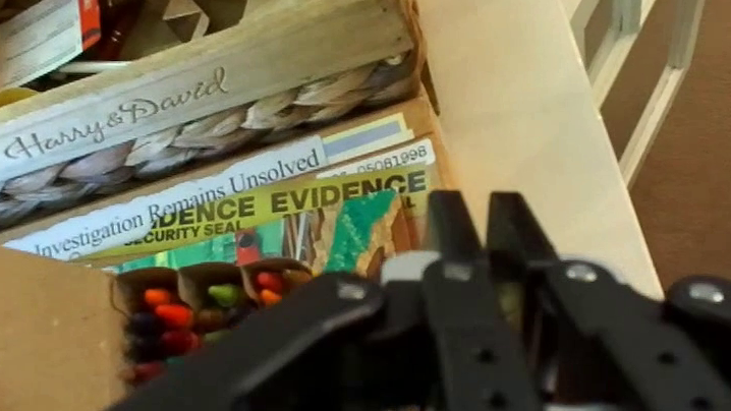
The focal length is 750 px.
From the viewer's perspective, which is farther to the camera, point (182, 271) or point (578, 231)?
point (578, 231)

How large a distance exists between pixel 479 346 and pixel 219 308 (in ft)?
0.550

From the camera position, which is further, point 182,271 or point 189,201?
point 189,201

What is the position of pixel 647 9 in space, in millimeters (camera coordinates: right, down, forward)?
(306, -215, 816)

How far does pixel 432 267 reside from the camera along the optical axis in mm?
132

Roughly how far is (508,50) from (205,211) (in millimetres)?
198

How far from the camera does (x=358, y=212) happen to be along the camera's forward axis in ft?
1.201

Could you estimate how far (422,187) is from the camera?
36.7 cm

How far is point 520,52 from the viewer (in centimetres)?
43.6

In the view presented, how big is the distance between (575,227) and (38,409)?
0.275 meters

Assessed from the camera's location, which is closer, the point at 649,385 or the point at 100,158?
the point at 649,385

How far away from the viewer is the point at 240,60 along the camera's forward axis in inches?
13.47

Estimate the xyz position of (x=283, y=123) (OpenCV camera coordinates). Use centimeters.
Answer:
(-4.4, -4.4, 39.1)

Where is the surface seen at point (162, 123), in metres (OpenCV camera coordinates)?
(-0.104, -0.042, 0.377)

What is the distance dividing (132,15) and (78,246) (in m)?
0.166

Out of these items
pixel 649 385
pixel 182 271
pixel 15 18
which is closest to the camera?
pixel 649 385

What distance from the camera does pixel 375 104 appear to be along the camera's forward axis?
39.6 centimetres

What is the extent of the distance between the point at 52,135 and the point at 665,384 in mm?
343

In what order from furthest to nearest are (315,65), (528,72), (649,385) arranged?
(528,72) > (315,65) > (649,385)

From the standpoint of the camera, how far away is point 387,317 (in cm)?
12.3

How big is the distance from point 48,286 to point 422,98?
0.725ft

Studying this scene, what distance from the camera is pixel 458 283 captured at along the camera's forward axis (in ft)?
0.412

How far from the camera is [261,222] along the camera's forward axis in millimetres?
388
